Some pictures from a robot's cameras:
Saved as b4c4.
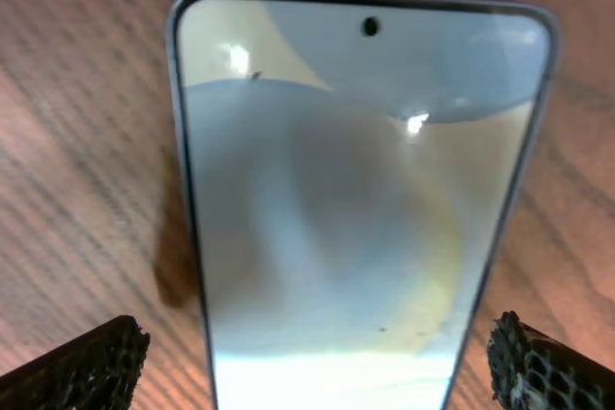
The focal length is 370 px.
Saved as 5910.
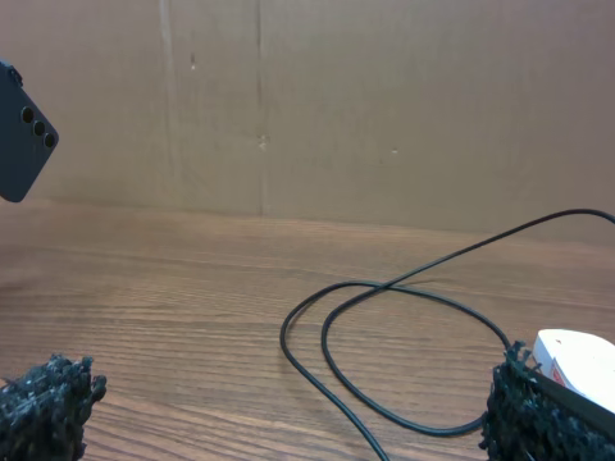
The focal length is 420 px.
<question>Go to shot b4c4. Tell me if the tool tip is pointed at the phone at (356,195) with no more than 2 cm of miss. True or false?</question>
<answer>False.</answer>
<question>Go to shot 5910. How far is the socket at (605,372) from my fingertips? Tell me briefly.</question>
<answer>approx 28.2 cm</answer>
